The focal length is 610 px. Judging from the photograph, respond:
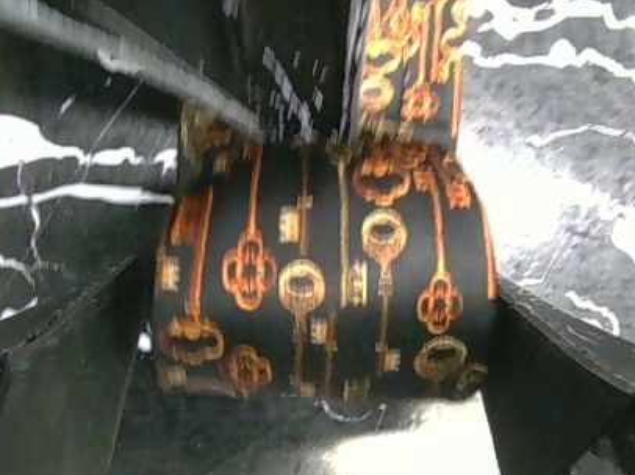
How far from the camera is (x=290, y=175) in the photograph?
12.5cm

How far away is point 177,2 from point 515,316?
0.277 ft

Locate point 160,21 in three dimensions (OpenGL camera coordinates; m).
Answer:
(-0.028, 0.038, -0.105)

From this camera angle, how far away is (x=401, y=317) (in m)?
0.118

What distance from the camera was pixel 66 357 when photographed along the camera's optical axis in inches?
3.98

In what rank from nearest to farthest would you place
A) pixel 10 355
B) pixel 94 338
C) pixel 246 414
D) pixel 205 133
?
pixel 10 355
pixel 94 338
pixel 205 133
pixel 246 414

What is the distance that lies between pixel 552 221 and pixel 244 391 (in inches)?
4.05

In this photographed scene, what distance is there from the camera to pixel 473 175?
17.2cm

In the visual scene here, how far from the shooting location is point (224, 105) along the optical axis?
12.3 centimetres

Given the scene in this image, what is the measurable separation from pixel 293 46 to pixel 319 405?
98 mm

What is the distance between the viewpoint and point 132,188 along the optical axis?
0.519 feet

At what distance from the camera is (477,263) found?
0.393ft

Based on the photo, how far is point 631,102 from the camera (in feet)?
0.586

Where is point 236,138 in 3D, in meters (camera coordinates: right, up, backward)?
(-0.018, 0.022, -0.134)

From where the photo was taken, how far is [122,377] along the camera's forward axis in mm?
131

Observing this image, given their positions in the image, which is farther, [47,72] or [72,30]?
[47,72]

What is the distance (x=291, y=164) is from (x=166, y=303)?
3.8 centimetres

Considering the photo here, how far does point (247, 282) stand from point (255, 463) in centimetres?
7.0

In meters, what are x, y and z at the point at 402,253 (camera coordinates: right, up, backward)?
(0.016, -0.003, -0.119)

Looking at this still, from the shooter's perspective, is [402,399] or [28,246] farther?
[28,246]

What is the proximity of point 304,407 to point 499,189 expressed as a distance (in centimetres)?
8.1

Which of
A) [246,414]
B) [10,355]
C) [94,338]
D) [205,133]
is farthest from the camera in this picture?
[246,414]

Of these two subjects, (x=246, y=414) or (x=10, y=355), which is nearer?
(x=10, y=355)
